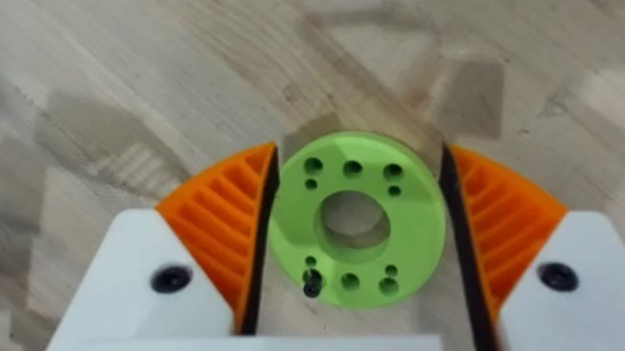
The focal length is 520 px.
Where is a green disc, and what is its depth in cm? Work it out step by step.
Pixel: (361, 276)
Opposite edges: (357, 133), (357, 307)
Span in the image = 307 - 133 = 174 px
Actual span ≈ 8.8 cm
Distance = focal length × actual span / span in the image = 520 × 8.8 / 174 = 26.3 cm
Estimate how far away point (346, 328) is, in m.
0.288
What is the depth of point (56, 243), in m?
0.308
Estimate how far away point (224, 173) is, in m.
0.181
